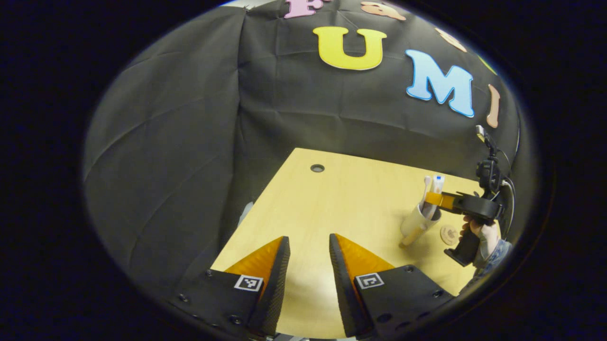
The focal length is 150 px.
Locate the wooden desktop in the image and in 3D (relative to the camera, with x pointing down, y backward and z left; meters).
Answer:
[332, 199], at (0.097, -0.490, -0.093)

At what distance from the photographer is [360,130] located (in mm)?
657

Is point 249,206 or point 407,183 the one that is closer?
point 407,183

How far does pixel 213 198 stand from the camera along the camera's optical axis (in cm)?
76.7

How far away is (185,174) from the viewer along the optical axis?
0.544 meters

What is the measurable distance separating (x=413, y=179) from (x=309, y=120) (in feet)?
1.974

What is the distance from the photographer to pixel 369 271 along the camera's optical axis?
0.073m

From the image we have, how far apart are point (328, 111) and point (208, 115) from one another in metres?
0.593

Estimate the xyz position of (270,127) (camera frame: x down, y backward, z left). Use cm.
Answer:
(-29.1, -79.8, 19.0)

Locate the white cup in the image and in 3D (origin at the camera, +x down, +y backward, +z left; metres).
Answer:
(413, 224), at (0.153, -0.304, -0.292)

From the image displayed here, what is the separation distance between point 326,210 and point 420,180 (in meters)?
0.502

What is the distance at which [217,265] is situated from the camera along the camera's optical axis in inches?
10.46

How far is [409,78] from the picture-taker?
43.0 centimetres

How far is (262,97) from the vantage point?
28.07 inches

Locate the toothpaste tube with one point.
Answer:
(436, 184)

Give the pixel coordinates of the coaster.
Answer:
(448, 233)

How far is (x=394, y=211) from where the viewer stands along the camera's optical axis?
1.406 ft

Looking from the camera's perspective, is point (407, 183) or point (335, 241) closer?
point (335, 241)

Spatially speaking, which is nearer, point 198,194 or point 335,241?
point 335,241

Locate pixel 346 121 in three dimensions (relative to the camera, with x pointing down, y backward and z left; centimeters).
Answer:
(-28.1, -65.5, -20.1)

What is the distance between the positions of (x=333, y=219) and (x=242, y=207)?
89.7 centimetres
